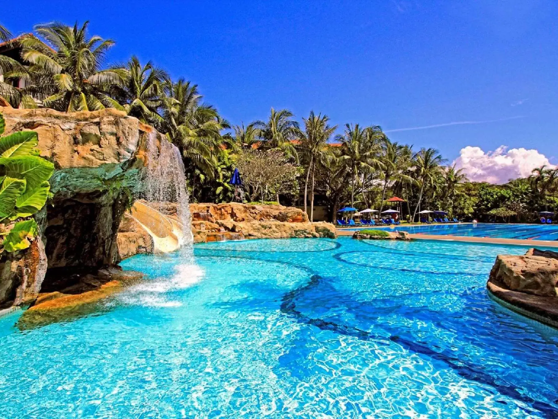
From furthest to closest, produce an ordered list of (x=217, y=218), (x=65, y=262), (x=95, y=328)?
1. (x=217, y=218)
2. (x=65, y=262)
3. (x=95, y=328)

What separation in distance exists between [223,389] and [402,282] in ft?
24.3

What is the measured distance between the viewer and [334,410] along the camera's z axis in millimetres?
3816

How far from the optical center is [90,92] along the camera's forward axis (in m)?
21.7

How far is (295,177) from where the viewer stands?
3410 centimetres

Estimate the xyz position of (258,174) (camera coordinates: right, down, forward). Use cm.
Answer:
(-184, -315, 2972)

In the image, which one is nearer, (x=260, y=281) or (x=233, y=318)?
(x=233, y=318)

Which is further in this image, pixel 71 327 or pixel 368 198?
pixel 368 198

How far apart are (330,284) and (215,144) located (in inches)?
912

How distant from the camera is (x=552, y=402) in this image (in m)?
4.12

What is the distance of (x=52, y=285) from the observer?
7928mm

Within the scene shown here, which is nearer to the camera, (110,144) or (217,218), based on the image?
(110,144)

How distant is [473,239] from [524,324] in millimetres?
16050

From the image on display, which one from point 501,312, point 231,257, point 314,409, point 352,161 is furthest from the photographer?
point 352,161

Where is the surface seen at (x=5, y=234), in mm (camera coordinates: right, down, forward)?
(-4565, 424, 5350)

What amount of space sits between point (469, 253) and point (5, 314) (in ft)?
58.9

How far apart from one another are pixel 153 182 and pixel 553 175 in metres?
51.1

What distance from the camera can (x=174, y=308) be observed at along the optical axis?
714 centimetres

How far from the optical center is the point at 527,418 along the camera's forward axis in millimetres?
3794

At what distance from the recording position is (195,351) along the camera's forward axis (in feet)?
16.7

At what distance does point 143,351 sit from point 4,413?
1.78 meters

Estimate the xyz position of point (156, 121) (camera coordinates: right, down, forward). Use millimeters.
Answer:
(-9616, -6895, 25568)

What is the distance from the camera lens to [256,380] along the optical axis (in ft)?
14.3
